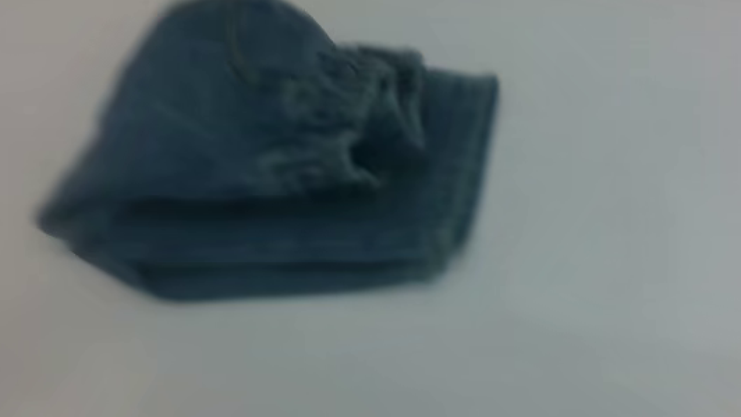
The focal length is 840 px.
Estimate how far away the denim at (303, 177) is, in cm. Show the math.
Physical span ≈ 27.4 cm
Edges: (107, 104), (466, 239)
Span in pixels = √((466 - 107)² + (239 - 104)²) = 384 px
Depth = focal length × physical span / span in pixels = 840 × 27.4 / 384 = 59.9 cm
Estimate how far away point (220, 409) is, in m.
0.526
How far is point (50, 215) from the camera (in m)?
0.584
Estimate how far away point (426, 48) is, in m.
0.722
